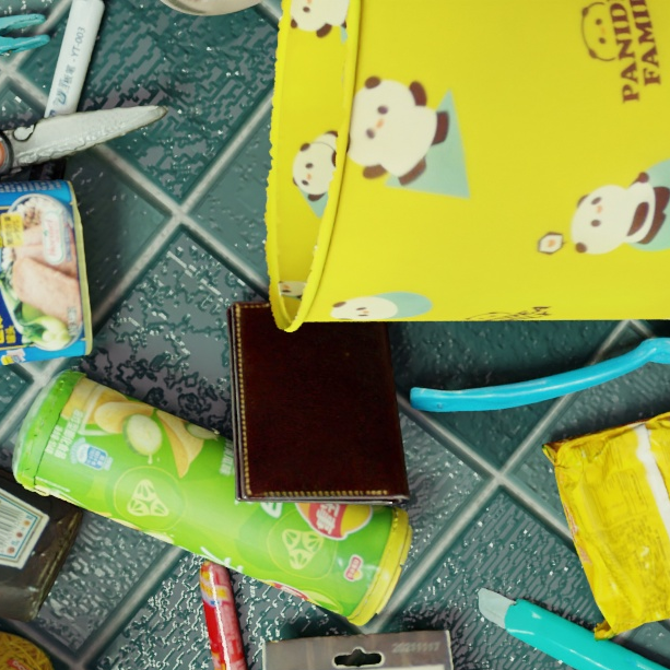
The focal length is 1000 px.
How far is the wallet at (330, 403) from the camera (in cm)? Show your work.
Edge pixels: (264, 302), (264, 500)
Actual size parallel to the image plane ≈ 11.1 cm
Apparent size = 500 − 302 = 198 px
Distance from the camera = focal length × actual size ÷ apparent size = 1000 × 11.1 ÷ 198 = 56.1 cm
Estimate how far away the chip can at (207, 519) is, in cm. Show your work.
Edge pixels: (24, 418), (401, 574)
Actual size parallel to the image plane ≈ 23.1 cm
Apparent size = √((401 − 24)² + (574 − 418)²) = 408 px
Distance from the camera = focal length × actual size ÷ apparent size = 1000 × 23.1 ÷ 408 = 56.6 cm
